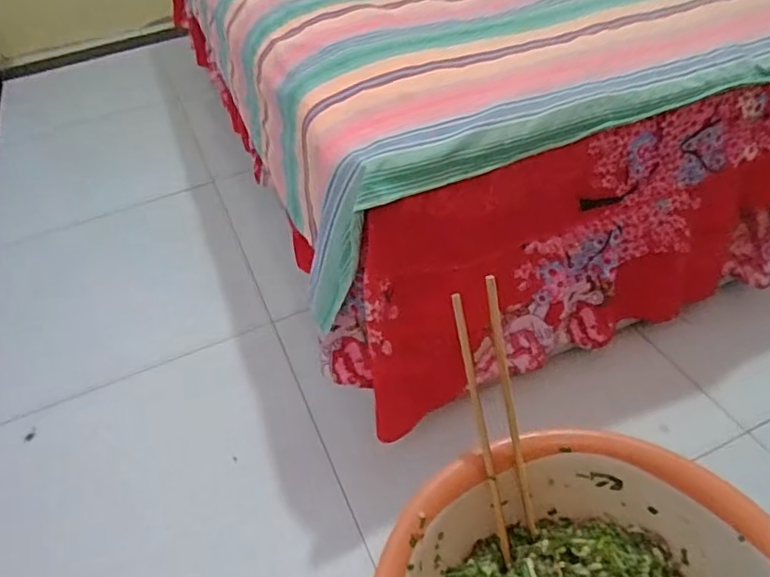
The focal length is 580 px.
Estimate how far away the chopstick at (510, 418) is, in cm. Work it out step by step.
Opposite edges: (489, 276), (531, 532)
Actual size ≈ 20.0 cm
Size in pixels = sqrt((531 - 489)^2 + (532 - 276)^2) = 259 px
Distance = focal length * actual size / size in pixels = 580 * 20.0 / 259 = 44.8 cm
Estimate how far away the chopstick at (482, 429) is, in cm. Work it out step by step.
Opposite edges: (454, 294), (507, 565)
Actual size ≈ 21.3 cm
Size in pixels = sqrt((507 - 454)^2 + (565 - 294)^2) = 276 px
Distance = focal length * actual size / size in pixels = 580 * 21.3 / 276 = 44.8 cm
